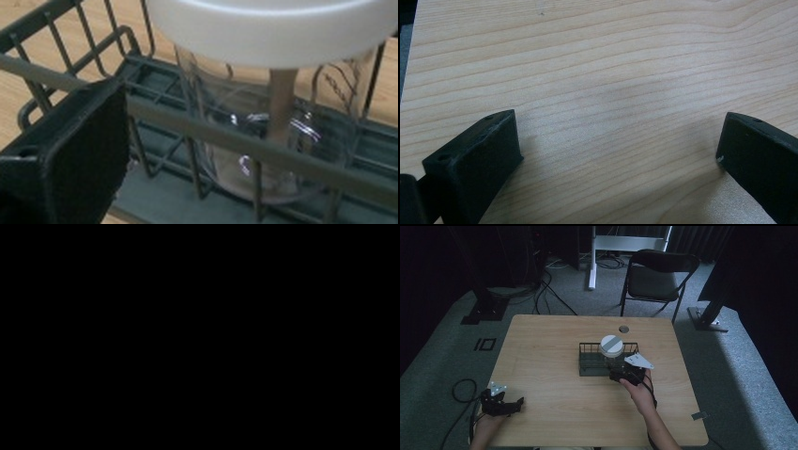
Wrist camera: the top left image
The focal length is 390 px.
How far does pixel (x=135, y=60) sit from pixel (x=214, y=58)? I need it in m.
Best guess: 0.167 meters.
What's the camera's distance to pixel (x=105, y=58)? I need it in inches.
About 13.0 inches from the camera.
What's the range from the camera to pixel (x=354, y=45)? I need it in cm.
Close to 9.7 centimeters.
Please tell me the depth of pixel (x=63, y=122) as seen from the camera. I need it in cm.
Looks like 7.4 centimeters.
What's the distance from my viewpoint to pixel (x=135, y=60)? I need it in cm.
I'd say 26.4 centimeters.
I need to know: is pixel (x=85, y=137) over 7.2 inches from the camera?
No.
